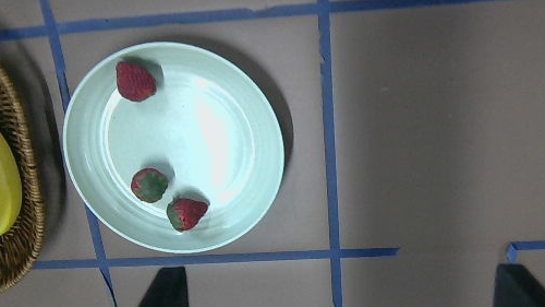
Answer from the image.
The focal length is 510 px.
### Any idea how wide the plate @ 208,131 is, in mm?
196

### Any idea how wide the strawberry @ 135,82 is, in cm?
3.1

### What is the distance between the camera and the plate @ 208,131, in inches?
18.2

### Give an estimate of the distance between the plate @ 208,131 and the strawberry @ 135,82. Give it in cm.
7.7

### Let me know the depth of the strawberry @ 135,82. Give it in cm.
42.4

